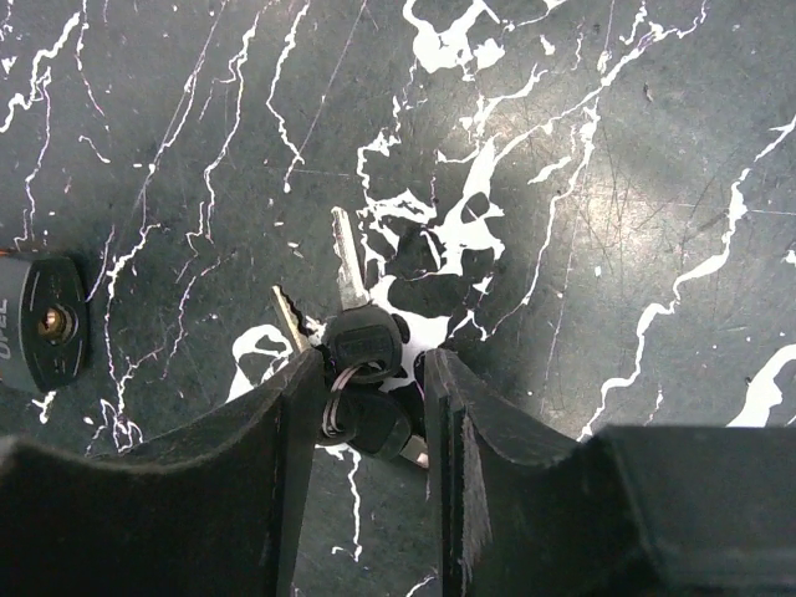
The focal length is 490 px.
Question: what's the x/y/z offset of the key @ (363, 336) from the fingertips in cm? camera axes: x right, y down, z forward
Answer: -0.3, -0.7, -0.1

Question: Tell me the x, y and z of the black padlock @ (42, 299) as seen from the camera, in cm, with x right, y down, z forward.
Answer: -11.6, -0.1, 15.7

